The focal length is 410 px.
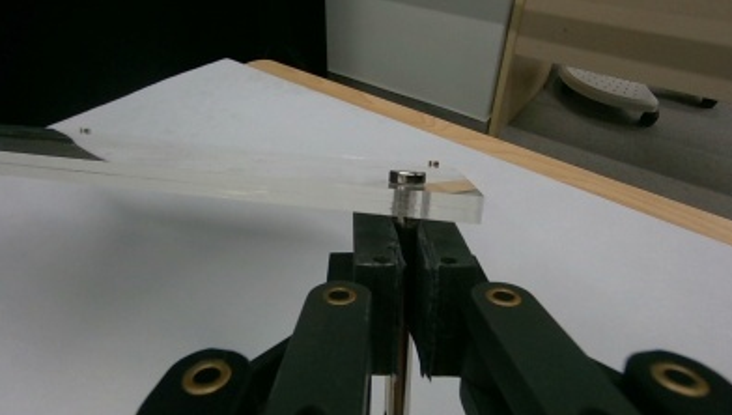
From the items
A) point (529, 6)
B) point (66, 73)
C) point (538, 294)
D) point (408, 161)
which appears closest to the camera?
point (538, 294)

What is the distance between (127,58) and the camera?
857mm

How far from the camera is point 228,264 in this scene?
0.879 feet

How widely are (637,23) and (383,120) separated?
1.01 metres

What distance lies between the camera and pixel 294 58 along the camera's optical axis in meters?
1.27

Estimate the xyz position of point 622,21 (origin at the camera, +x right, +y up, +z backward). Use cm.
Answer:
(67.4, 48.8, -105.8)

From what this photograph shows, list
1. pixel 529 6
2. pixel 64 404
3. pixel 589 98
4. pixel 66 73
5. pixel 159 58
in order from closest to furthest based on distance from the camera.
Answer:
pixel 64 404 < pixel 66 73 < pixel 159 58 < pixel 529 6 < pixel 589 98

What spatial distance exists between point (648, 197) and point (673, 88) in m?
0.98

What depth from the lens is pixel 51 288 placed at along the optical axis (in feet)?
0.83

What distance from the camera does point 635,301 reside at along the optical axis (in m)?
0.24

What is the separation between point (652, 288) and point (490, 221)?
105mm

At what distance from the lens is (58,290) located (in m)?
0.25

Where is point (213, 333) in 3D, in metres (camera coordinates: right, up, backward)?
(-0.086, -0.072, -0.230)

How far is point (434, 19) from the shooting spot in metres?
1.27

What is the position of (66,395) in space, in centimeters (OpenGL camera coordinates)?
(-15.2, -9.5, -20.4)

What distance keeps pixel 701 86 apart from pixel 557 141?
43.9 cm

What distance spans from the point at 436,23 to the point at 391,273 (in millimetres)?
1352

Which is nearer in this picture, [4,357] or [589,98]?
[4,357]

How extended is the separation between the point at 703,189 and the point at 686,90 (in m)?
0.35

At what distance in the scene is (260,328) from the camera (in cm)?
23.2

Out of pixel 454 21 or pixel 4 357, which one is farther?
pixel 454 21

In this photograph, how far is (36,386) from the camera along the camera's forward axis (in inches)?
8.15
